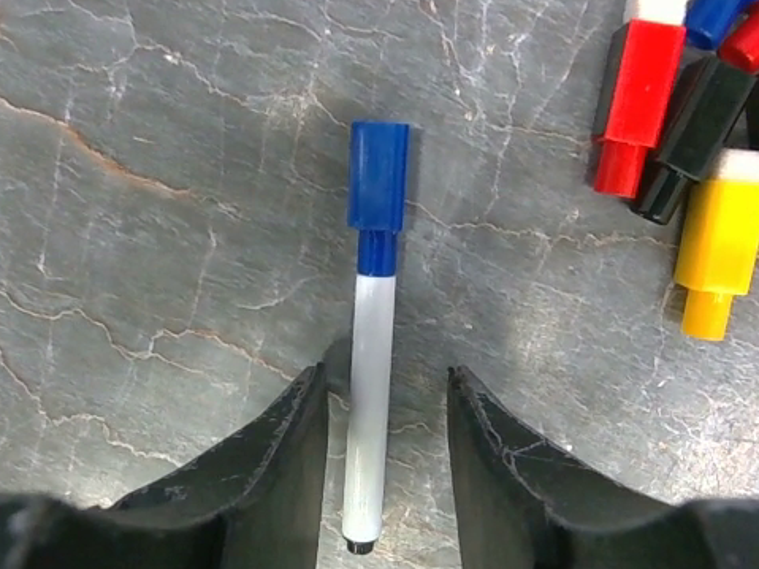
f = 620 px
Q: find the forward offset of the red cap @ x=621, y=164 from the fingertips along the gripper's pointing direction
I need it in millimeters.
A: ~26 mm
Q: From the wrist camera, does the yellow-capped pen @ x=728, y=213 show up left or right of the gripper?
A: Right
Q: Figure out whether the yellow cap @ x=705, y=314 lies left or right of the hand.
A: Right
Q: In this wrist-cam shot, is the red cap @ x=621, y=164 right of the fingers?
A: Yes
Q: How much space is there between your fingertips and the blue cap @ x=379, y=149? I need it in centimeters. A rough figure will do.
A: ~6 cm
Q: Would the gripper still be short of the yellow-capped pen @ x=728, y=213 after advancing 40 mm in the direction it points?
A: No
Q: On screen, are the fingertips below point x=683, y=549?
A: No
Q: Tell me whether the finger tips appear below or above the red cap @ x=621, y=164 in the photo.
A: Below
